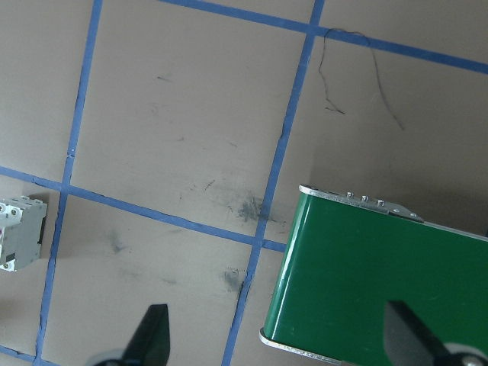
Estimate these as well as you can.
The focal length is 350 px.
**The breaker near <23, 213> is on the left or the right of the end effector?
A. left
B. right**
A

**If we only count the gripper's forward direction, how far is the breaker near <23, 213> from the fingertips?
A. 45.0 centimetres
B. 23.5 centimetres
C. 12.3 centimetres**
B

